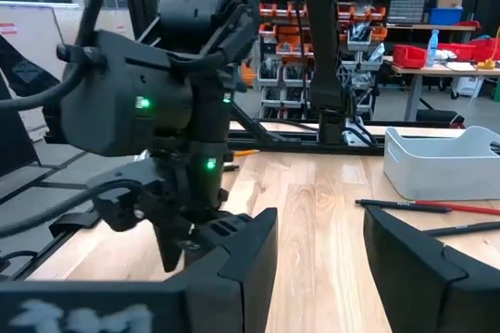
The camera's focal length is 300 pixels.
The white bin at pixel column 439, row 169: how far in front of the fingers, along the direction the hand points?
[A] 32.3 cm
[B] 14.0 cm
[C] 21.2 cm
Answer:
[A] 32.3 cm
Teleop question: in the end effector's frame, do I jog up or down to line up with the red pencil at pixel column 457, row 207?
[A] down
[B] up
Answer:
[A] down
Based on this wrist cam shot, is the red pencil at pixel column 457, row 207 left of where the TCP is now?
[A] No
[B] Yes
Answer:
[A] No
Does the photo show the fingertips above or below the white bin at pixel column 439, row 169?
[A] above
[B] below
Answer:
[B] below
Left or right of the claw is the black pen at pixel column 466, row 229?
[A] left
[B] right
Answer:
[B] right
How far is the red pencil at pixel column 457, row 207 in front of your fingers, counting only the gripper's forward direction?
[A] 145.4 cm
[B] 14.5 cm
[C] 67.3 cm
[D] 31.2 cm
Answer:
[D] 31.2 cm
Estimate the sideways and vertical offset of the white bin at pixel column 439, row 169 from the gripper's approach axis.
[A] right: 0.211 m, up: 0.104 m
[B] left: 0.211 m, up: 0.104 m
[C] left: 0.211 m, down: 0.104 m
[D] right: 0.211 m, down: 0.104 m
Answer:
[D] right: 0.211 m, down: 0.104 m
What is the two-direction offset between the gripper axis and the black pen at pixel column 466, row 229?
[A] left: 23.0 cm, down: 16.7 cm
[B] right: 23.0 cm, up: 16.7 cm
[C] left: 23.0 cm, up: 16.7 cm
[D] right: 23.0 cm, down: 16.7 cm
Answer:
[D] right: 23.0 cm, down: 16.7 cm
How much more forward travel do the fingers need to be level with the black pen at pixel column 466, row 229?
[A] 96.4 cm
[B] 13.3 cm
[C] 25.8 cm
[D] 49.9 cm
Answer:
[C] 25.8 cm
